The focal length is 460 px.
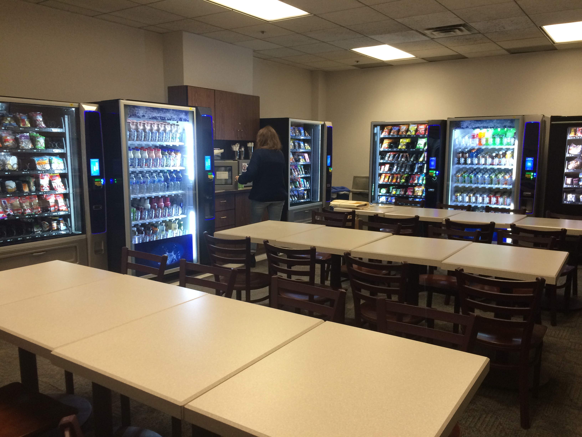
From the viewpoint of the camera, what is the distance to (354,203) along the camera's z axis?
5.88 m

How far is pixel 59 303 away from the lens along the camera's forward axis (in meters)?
2.18

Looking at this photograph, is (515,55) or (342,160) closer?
(515,55)

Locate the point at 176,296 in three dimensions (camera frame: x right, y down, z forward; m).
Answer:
(-0.58, 0.39, 2.31)

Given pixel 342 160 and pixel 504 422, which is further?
pixel 342 160

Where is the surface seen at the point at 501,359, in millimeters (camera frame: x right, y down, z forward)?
(1421, 955, 3078)

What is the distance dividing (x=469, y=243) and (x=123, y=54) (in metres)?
4.66

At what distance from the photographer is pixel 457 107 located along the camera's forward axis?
7.94m

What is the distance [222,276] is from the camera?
3.51 metres

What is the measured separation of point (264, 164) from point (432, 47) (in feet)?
11.0

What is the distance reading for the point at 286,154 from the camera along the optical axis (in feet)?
22.3

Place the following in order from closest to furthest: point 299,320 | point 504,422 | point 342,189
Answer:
point 299,320 < point 504,422 < point 342,189

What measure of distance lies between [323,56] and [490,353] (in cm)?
571

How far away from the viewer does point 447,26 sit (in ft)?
19.0

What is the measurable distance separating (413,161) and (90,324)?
21.8 ft

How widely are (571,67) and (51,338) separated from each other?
308 inches

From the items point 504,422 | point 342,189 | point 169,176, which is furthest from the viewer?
point 342,189

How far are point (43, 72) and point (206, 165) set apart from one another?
1.98 m

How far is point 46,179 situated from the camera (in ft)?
14.2

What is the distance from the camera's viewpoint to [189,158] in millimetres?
5469

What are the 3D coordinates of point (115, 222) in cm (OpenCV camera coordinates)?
(-185, 4, 479)

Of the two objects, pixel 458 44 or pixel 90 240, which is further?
pixel 458 44

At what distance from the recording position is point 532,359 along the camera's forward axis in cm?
316
